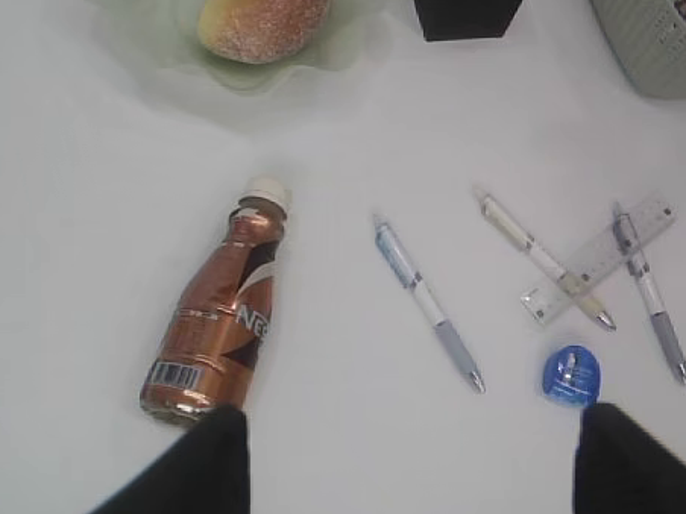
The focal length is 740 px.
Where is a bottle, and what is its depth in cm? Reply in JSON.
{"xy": [202, 370], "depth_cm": 42.1}
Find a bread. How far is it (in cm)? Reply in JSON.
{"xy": [269, 9], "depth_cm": 52.6}
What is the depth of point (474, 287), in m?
0.544
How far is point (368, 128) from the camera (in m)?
0.574
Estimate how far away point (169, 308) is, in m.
0.488
